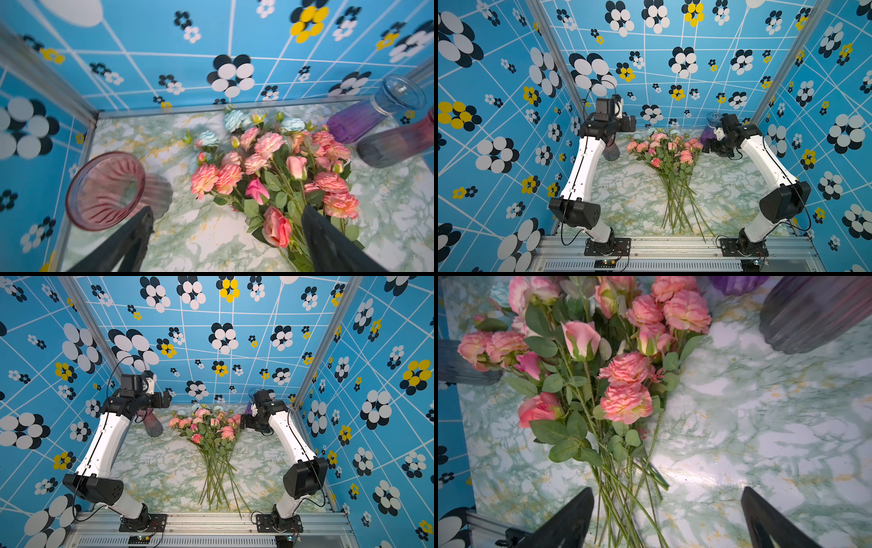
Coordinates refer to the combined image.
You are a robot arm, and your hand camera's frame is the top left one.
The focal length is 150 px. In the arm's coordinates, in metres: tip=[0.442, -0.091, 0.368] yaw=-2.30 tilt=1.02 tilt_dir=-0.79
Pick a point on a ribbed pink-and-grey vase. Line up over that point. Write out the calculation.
Ribbed pink-and-grey vase: at (106, 188)
Going straight down, the gripper lands at: (210, 224)
Offset right in the image ≈ -0.179 m
Offset up in the image ≈ 0.045 m
Image right, in the arm's axes = (cos(yaw), sin(yaw)) = (cos(-2.30), sin(-2.30)) = (-0.666, -0.746)
Image up, in the arm's axes = (-sin(yaw), cos(yaw)) = (0.746, -0.666)
Move = offset right × image right + offset up × image up = -0.179 × (-0.666, -0.746) + 0.045 × (0.746, -0.666) = (0.153, 0.104) m
Target = tip + move = (0.442, -0.091) + (0.153, 0.104) = (0.595, 0.013) m
Length of the move = √(0.153² + 0.104²) = 0.185 m
Lined up before moving (within 0.02 m)? 0.185 ≥ 0.02, so no
